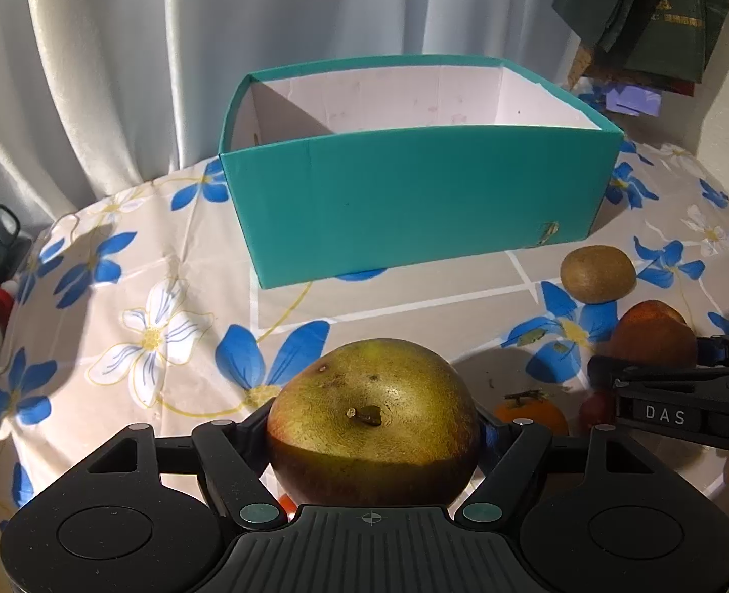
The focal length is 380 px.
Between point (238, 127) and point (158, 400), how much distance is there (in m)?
0.207

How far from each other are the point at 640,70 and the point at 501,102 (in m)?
0.206

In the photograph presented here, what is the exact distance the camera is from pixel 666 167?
411 millimetres

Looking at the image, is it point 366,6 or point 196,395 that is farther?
point 366,6

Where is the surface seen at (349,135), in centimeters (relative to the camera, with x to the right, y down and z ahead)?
(-0.8, -8.7, 19.3)

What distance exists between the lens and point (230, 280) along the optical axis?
0.912 feet

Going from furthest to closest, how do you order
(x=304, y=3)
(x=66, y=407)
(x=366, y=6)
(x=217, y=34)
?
1. (x=366, y=6)
2. (x=304, y=3)
3. (x=217, y=34)
4. (x=66, y=407)

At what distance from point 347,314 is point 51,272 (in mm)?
335

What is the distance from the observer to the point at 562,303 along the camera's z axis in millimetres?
248

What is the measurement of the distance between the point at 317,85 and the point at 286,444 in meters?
0.361

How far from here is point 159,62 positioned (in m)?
0.308

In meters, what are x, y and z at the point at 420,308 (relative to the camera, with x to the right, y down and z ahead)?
(0.038, 0.008, 0.252)

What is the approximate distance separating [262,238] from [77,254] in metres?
0.260

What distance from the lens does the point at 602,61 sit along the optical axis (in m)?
0.359

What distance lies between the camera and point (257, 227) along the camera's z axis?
0.746ft

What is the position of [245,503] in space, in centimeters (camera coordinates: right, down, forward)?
(-2.3, 3.9, 6.2)

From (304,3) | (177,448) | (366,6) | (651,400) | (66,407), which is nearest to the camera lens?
(177,448)

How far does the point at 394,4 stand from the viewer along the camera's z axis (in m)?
0.384

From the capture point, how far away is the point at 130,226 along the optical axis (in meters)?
0.340

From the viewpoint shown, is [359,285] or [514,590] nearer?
[514,590]

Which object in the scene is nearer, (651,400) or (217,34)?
(651,400)

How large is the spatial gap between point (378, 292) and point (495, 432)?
0.560 feet

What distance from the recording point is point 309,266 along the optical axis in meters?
0.261
